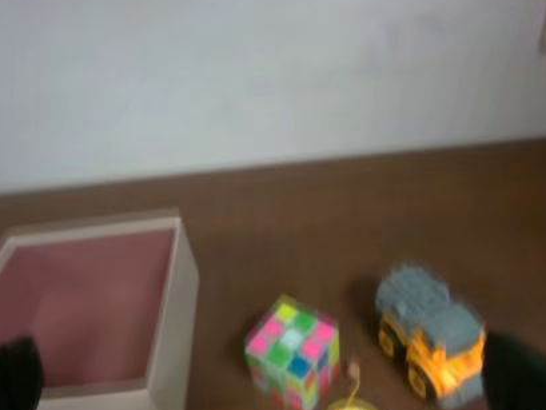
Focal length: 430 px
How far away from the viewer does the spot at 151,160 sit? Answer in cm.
It's roughly 66.3 cm from the lens.
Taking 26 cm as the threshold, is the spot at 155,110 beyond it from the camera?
Yep
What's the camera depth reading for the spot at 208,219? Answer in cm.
Looks like 57.8 cm.
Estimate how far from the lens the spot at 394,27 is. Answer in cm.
It's roughly 54.8 cm from the lens.
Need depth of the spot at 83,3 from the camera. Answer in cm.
It's roughly 52.4 cm from the lens.
